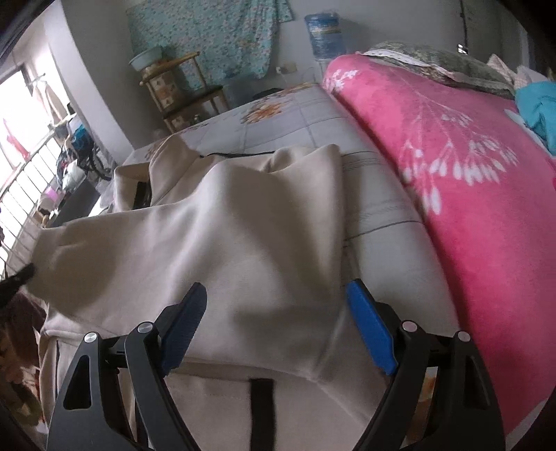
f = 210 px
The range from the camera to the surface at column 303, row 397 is 3.9 in.
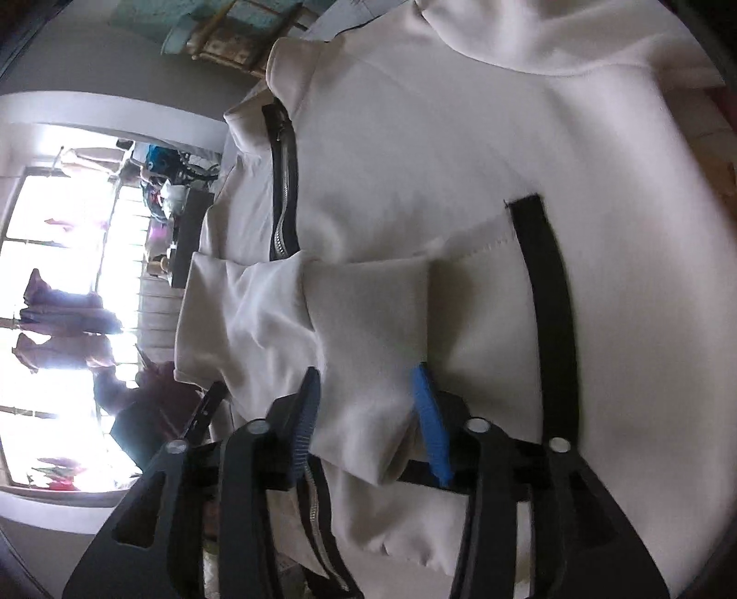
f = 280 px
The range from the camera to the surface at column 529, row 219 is 3.7 in.
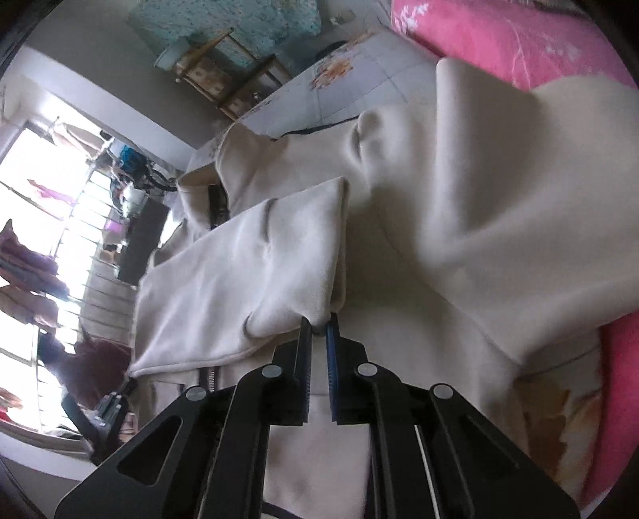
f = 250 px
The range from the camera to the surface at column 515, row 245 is 4.1 in.
